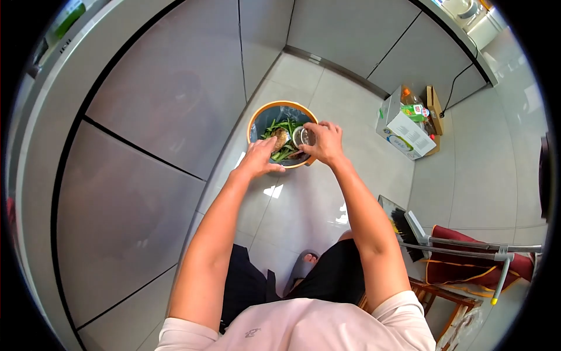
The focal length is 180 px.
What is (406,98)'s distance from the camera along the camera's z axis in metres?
0.762

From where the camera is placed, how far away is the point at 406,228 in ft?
2.098

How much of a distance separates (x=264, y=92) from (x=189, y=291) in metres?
0.935

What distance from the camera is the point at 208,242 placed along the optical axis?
302 mm

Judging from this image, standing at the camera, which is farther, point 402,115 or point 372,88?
point 372,88

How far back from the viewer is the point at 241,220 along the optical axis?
78.2cm

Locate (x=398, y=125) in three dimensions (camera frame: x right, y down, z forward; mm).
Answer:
(639, -276, 783)

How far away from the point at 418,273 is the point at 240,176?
0.924 meters

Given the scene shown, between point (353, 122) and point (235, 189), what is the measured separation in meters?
0.821

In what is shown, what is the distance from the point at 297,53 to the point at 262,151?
86.6 centimetres

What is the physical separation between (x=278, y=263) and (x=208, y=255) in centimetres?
53.0

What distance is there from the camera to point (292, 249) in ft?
2.554

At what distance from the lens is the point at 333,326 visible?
20.8 centimetres

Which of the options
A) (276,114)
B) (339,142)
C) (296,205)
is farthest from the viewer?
(296,205)

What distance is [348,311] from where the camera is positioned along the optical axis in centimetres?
24.3

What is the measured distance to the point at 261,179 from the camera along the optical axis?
2.712ft

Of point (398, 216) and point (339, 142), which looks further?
point (398, 216)

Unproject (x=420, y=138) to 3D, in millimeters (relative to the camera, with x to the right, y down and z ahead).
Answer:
(793, -218, 756)

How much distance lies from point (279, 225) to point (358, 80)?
38.82 inches

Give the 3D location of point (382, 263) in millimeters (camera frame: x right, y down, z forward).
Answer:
(199, 166, 274)

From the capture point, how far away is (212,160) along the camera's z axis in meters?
0.723

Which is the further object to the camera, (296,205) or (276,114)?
(296,205)

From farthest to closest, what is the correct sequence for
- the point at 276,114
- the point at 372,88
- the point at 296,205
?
the point at 372,88
the point at 296,205
the point at 276,114
